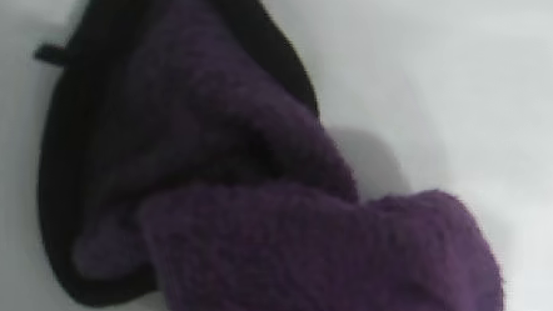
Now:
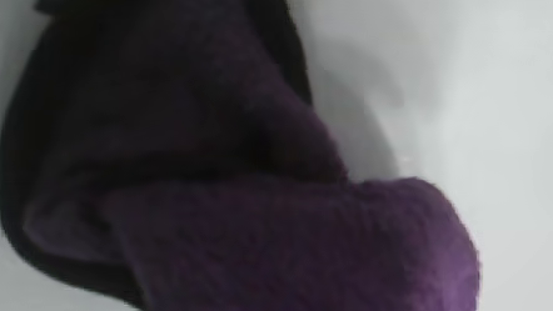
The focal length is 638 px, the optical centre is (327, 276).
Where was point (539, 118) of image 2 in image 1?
out of view
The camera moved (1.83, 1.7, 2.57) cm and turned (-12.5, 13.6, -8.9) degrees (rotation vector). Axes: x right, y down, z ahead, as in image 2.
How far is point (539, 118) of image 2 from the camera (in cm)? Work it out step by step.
Same point in image 1: out of view, so can't triangulate
Depth by eye ~ 15.4 cm
